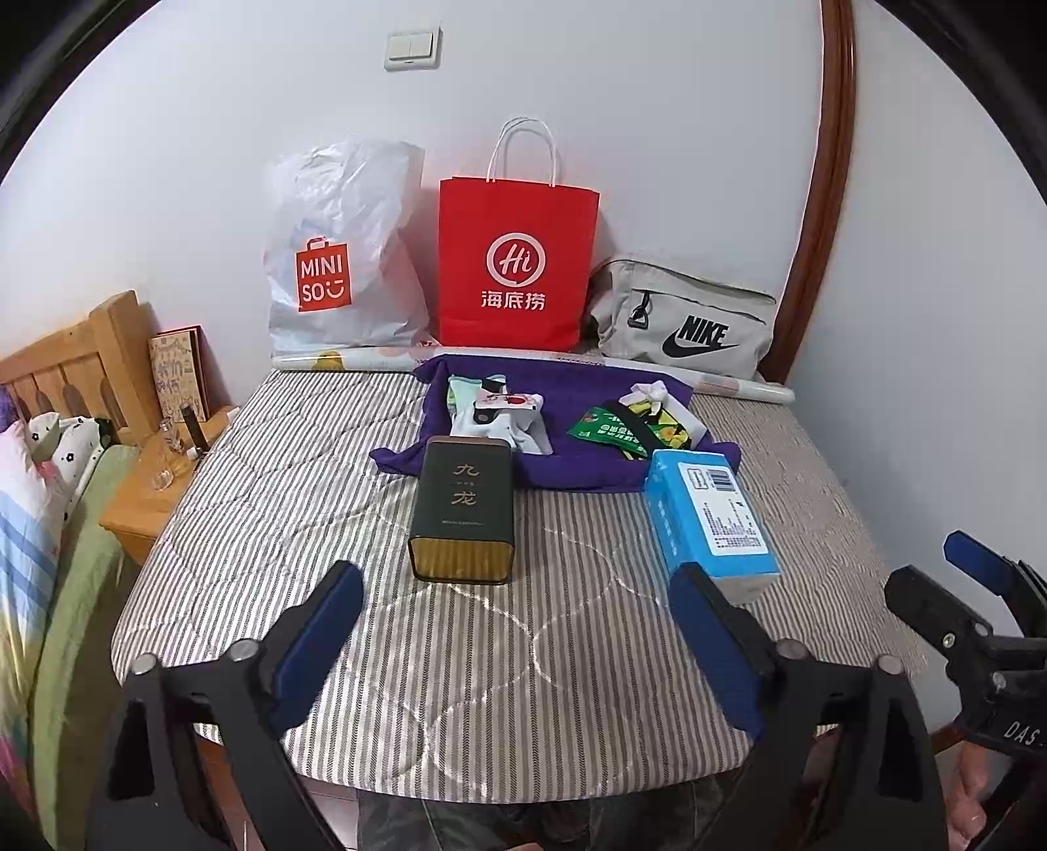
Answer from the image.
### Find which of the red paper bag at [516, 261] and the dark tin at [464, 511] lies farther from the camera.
The red paper bag.

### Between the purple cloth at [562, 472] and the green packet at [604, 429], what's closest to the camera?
The purple cloth.

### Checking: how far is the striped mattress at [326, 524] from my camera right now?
Roughly 35.7 centimetres.

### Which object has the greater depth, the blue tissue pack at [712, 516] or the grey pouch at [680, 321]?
The grey pouch.

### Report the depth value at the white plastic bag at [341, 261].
Roughly 46.2 centimetres.

